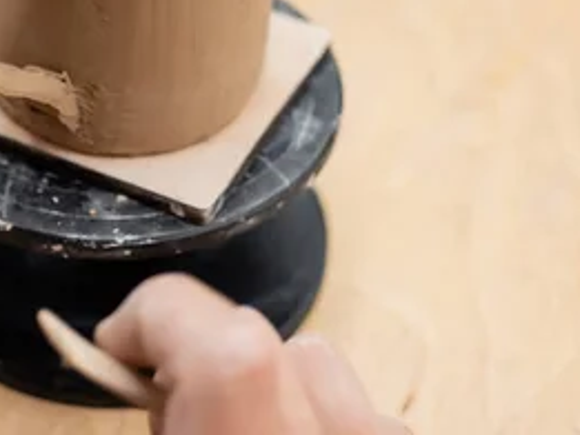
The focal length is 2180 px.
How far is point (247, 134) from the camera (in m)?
0.647
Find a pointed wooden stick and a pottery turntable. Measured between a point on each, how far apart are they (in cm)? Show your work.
Pointed wooden stick: pixel (98, 365), depth ≈ 57.3 cm
Pottery turntable: pixel (103, 218), depth ≈ 62.5 cm
Gap in the image plane ≈ 3.3 cm
Depth gap = 62.5 - 57.3 = 5.2 cm
Distance = √(gap in the image plane² + depth gap²) = √(3.3² + 5.2²) = 6.2 cm
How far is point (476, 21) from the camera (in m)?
0.798
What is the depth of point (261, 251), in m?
0.682
